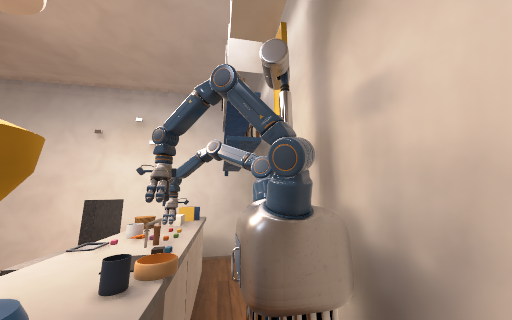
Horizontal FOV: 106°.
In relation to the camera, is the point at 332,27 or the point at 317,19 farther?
the point at 317,19

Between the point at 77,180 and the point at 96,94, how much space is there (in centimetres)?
152.4

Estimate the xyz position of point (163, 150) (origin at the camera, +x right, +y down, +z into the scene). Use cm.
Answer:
(-32.6, -3.4, 68.2)

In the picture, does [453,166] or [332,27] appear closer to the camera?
[453,166]

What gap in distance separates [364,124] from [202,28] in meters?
2.305

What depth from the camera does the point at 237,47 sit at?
166.0 cm

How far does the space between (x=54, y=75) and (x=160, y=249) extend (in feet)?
13.177

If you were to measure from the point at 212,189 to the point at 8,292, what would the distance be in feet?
9.431

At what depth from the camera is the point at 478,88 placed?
45.5 cm

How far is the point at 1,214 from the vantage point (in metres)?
2.873

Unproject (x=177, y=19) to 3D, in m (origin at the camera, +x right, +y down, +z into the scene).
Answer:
(-0.879, -1.573, 2.164)

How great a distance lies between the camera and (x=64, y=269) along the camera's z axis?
2.676 ft

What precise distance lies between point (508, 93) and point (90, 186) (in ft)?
14.024

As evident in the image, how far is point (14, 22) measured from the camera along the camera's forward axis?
85.93 inches

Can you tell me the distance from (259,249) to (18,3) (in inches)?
89.88

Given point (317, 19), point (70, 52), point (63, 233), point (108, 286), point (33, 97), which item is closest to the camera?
point (108, 286)

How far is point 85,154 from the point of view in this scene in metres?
3.222

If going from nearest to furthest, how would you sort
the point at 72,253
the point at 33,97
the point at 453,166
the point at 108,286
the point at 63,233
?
the point at 453,166, the point at 108,286, the point at 72,253, the point at 63,233, the point at 33,97

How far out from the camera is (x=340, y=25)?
0.998 m

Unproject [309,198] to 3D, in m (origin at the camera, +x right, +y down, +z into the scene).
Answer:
(0.154, 0.111, 0.557)

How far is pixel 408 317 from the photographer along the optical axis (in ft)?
1.989

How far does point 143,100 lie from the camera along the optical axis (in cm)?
355.9

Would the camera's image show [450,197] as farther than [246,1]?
No
